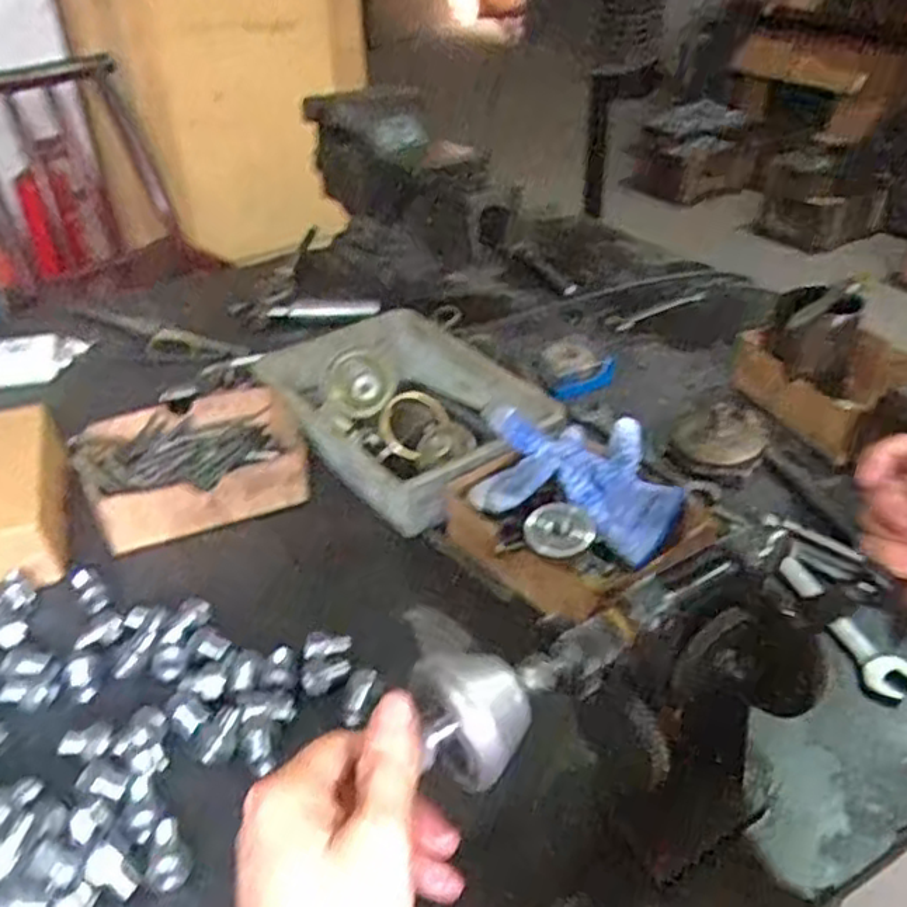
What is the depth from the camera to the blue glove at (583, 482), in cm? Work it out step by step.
Edges: (486, 420), (686, 494)
True size parallel to the image plane ≈ 16.3 cm
Size in the image = √((686 - 486)² + (494 - 420)²) = 213 px
Focal length ≈ 840 px
Depth = focal length · true size / size in the image = 840 · 16.3 / 213 = 64.3 cm
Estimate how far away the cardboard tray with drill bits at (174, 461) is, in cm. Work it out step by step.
Edges: (86, 495), (301, 434)
True size parallel to the image plane ≈ 18.9 cm
Size in the image = √((301 - 86)² + (495 - 434)²) = 223 px
Depth = focal length · true size / size in the image = 840 · 18.9 / 223 = 71.2 cm
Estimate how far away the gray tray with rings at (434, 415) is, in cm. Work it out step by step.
Edges: (292, 345), (439, 524)
True size parallel to the image plane ≈ 20.6 cm
Size in the image = √((439 - 292)² + (524 - 345)²) = 232 px
Depth = focal length · true size / size in the image = 840 · 20.6 / 232 = 74.6 cm
